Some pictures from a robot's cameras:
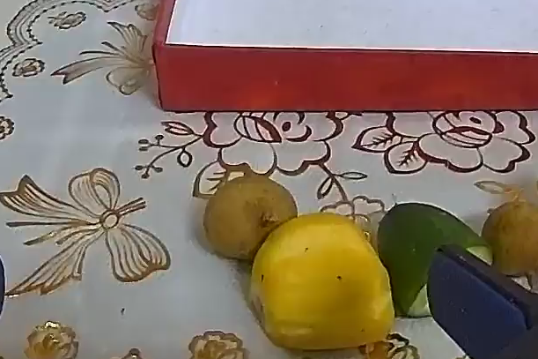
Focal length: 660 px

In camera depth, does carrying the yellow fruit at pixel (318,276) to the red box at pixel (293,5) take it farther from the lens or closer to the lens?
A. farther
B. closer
A
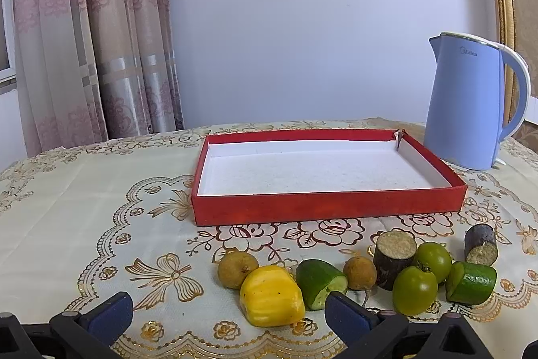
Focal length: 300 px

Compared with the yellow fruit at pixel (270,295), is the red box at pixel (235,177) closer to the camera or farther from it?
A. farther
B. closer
A
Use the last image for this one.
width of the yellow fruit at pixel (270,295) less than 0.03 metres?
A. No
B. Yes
A
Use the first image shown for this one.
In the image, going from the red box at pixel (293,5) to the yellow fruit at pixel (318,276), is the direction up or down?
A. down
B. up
A
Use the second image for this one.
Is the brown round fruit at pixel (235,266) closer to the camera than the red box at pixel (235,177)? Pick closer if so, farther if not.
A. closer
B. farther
A
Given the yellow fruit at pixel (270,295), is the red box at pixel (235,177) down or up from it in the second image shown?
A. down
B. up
B
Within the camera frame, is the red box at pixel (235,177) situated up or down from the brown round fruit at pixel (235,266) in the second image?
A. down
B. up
B
